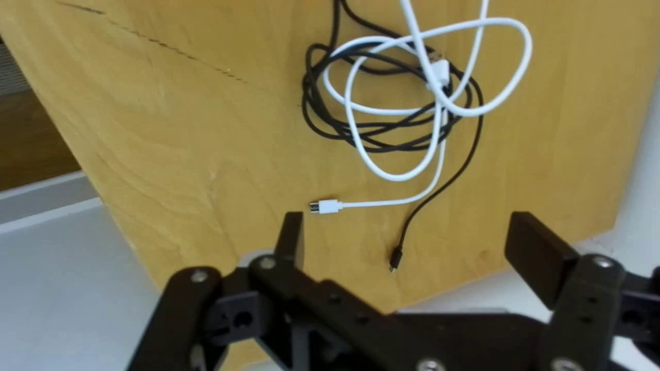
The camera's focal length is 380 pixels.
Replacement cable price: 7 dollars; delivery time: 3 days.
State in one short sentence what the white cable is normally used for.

It is normally used to connect or charge electronic devices.

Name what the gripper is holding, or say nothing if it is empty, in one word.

Nothing

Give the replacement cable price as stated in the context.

7 dollars

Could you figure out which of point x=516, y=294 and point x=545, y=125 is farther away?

point x=516, y=294

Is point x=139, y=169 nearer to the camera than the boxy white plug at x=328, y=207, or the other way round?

Point x=139, y=169 is in front.

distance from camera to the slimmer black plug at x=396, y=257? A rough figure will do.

Estimated at 365 mm.

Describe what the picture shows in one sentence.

A black cable and a white cable lie tangled together on a light wooden surface, with the dark jaws of a gripper at the bottom of the view.

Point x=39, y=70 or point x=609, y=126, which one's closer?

That would be point x=39, y=70.

